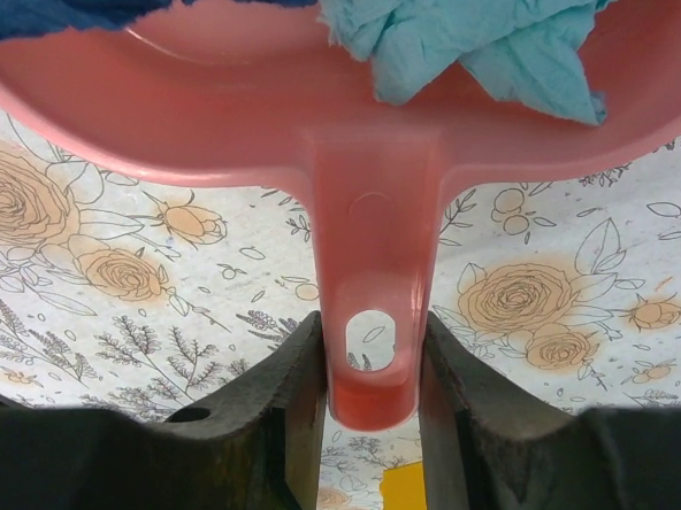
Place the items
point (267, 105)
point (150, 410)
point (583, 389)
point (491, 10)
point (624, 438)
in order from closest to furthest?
point (624, 438) → point (491, 10) → point (267, 105) → point (583, 389) → point (150, 410)

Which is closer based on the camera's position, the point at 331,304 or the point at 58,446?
the point at 58,446

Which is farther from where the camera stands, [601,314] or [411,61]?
[601,314]

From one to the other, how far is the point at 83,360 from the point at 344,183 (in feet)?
0.565

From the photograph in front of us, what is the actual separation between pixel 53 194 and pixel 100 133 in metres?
0.077

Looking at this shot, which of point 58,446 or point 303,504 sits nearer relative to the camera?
point 58,446

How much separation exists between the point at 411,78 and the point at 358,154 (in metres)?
0.017

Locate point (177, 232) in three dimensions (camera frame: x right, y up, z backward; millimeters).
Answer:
(-52, 7, -164)

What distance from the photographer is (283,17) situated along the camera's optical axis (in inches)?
4.32

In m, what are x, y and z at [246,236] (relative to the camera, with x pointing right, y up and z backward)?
(-0.030, 0.006, -0.164)

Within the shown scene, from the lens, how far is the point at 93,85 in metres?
0.098

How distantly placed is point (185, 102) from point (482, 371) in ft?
0.269

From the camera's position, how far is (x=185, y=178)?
0.307 feet

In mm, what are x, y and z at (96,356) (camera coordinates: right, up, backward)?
(-103, -43, -217)

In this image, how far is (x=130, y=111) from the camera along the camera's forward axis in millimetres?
100

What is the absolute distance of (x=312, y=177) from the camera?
101 millimetres

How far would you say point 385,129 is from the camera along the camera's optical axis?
9.8 cm

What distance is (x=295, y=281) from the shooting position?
0.585 ft

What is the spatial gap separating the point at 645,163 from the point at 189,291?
155 mm

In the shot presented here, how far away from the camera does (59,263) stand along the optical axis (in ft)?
0.580

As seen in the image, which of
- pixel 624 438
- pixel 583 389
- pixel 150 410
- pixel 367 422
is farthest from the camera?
pixel 150 410

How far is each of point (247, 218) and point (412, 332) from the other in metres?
0.067

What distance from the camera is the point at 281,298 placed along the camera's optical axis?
7.30 inches
